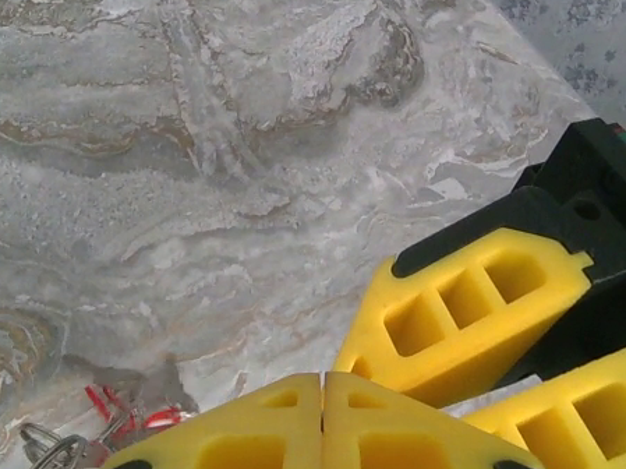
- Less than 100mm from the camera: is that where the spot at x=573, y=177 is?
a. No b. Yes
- a
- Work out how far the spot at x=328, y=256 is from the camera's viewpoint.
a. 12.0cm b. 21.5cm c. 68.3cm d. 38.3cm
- d
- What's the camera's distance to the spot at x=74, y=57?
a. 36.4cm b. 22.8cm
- a
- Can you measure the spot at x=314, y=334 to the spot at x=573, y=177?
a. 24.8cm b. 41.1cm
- a
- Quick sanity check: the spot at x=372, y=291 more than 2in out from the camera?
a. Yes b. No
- a
